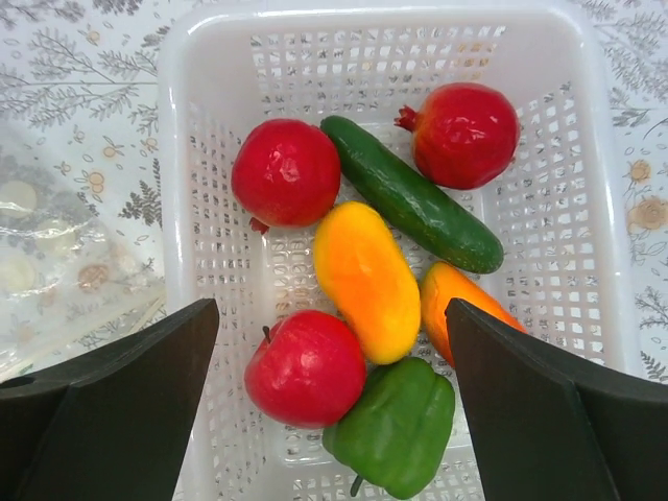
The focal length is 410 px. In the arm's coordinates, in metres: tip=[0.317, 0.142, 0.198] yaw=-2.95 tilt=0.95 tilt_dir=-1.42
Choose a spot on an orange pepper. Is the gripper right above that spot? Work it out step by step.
Orange pepper: pixel (444, 284)
Spot straight below the gripper: (319, 296)
Error right in the picture ≈ 0.088 m
Error up in the picture ≈ 0.009 m
Picture right, in the arm's axes = (cos(yaw), sin(yaw)) = (cos(-2.95), sin(-2.95)) = (-0.982, -0.190)
Picture up, in the arm's axes = (-sin(yaw), cos(yaw)) = (0.190, -0.982)
Move = error right · picture right + error up · picture up = 0.088 · (-0.982, -0.190) + 0.009 · (0.190, -0.982) = (-0.085, -0.026) m
New position = tip + move = (0.317, 0.142) + (-0.085, -0.026) = (0.232, 0.116) m
Length of the move = √((-0.085)² + (-0.026)²) = 0.089 m
Lined up (within 0.02 m)? 0.089 ≥ 0.02, so no
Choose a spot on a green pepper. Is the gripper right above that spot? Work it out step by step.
Green pepper: pixel (392, 435)
Spot straight below the gripper: (319, 296)
Error right in the picture ≈ 0.045 m
Error up in the picture ≈ -0.086 m
Picture right, in the arm's axes = (cos(yaw), sin(yaw)) = (cos(-2.95), sin(-2.95)) = (-0.982, -0.190)
Picture up, in the arm's axes = (-sin(yaw), cos(yaw)) = (0.190, -0.982)
Move = error right · picture right + error up · picture up = 0.045 · (-0.982, -0.190) + (-0.086) · (0.190, -0.982) = (-0.061, 0.076) m
New position = tip + move = (0.317, 0.142) + (-0.061, 0.076) = (0.256, 0.218) m
Length of the move = √((-0.061)² + 0.076²) = 0.097 m
Lined up (within 0.02 m)? 0.097 ≥ 0.02, so no
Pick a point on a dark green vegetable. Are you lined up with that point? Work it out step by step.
Dark green vegetable: pixel (407, 198)
Spot straight below the gripper: (319, 296)
Error right in the picture ≈ 0.062 m
Error up in the picture ≈ 0.071 m
Picture right, in the arm's axes = (cos(yaw), sin(yaw)) = (cos(-2.95), sin(-2.95)) = (-0.982, -0.190)
Picture up, in the arm's axes = (-sin(yaw), cos(yaw)) = (0.190, -0.982)
Move = error right · picture right + error up · picture up = 0.062 · (-0.982, -0.190) + 0.071 · (0.190, -0.982) = (-0.047, -0.082) m
New position = tip + move = (0.317, 0.142) + (-0.047, -0.082) = (0.270, 0.060) m
Length of the move = √((-0.047)² + (-0.082)²) = 0.095 m
Lined up (within 0.02 m)? 0.095 ≥ 0.02, so no
